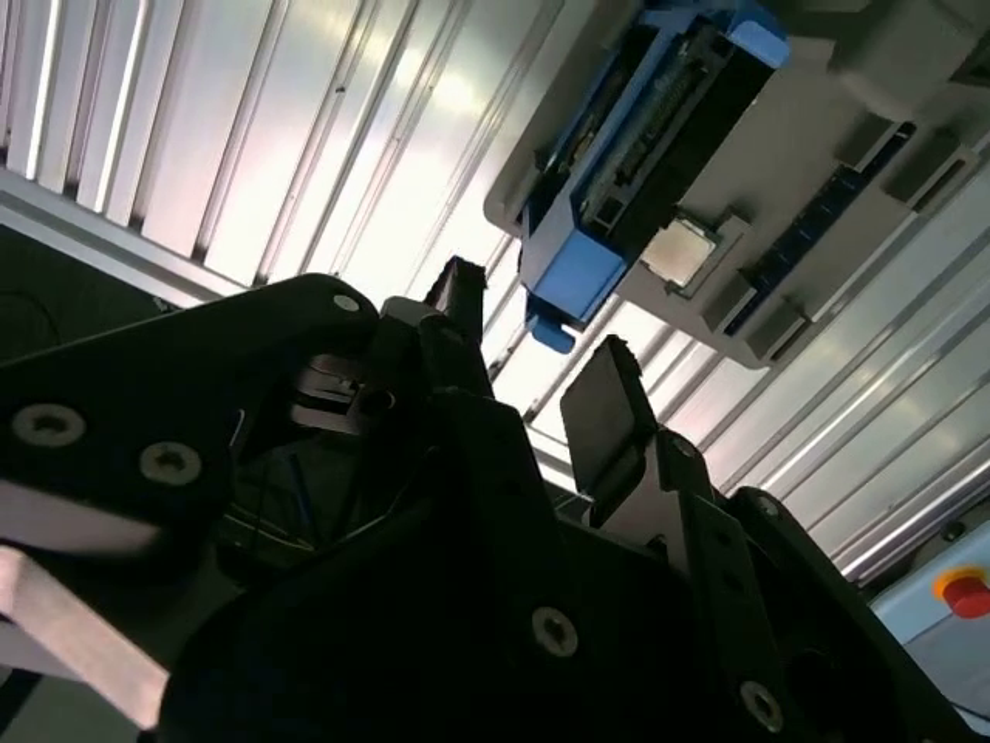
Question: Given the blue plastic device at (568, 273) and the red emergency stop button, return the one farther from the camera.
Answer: The red emergency stop button

